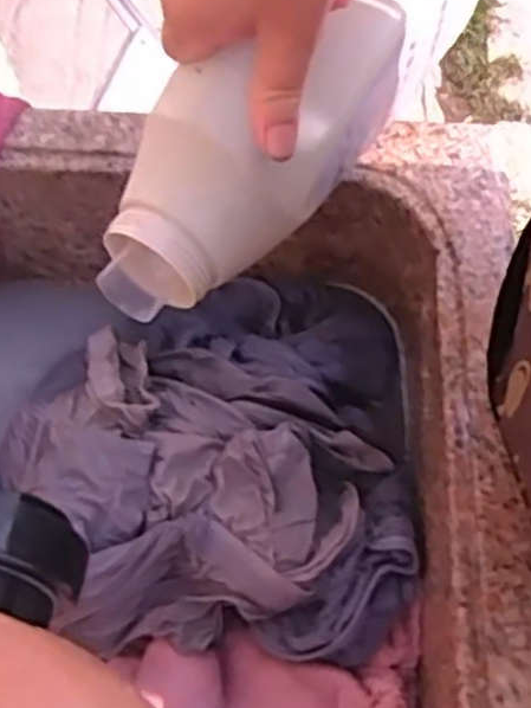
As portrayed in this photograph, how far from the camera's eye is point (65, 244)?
0.636 m

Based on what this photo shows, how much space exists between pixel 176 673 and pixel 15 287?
32.2cm

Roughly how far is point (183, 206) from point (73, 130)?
0.210 m

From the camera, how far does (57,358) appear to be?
67.4 cm

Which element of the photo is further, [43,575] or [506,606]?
[506,606]

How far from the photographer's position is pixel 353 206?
22.88 inches

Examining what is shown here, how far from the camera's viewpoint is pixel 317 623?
1.682 ft

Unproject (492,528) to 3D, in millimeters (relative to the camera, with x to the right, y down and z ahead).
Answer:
(119, 91, 451)

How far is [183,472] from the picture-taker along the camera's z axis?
0.544 m

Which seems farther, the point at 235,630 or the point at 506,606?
the point at 235,630

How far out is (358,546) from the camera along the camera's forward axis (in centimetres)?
52.6

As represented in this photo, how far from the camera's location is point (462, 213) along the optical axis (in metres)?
0.539

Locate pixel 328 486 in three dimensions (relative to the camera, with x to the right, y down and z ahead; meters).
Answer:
(0.042, 0.087, 0.571)

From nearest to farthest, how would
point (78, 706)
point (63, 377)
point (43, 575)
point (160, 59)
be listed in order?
1. point (78, 706)
2. point (43, 575)
3. point (63, 377)
4. point (160, 59)

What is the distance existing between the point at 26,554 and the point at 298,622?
0.994 feet

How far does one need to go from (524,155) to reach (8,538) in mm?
1536

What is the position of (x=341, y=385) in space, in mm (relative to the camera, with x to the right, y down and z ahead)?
(54, 22, 604)

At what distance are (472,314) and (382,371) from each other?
5.15 inches

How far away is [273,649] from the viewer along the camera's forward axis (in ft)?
1.726

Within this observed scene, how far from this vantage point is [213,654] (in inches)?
20.68

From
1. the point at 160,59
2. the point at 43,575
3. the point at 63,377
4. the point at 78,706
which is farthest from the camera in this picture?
the point at 160,59

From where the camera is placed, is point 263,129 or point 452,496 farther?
point 452,496

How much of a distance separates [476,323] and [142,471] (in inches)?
8.78
